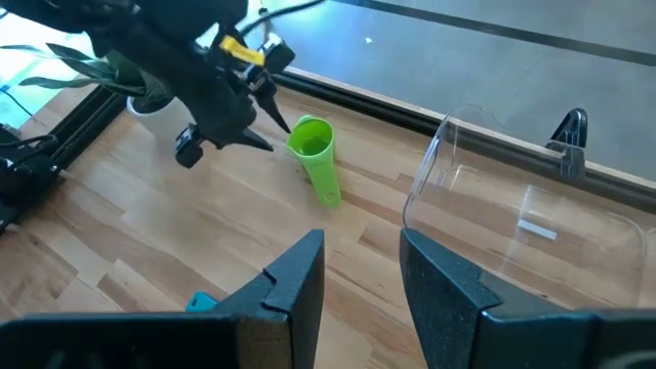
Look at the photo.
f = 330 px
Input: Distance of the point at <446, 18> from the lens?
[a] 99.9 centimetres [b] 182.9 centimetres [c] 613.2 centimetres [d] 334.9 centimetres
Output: b
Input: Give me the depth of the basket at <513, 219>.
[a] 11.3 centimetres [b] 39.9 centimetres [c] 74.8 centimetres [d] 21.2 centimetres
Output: b
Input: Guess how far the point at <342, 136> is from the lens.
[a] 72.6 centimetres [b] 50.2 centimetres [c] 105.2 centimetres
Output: b
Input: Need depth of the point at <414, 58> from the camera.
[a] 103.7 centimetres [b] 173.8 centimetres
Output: b
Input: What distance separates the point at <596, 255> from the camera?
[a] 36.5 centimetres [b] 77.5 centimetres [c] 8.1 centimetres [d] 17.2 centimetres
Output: a
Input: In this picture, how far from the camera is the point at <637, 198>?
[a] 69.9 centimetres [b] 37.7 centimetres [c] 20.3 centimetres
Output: b
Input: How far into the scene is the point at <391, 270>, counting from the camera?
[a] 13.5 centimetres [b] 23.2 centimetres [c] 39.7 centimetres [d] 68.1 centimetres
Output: c
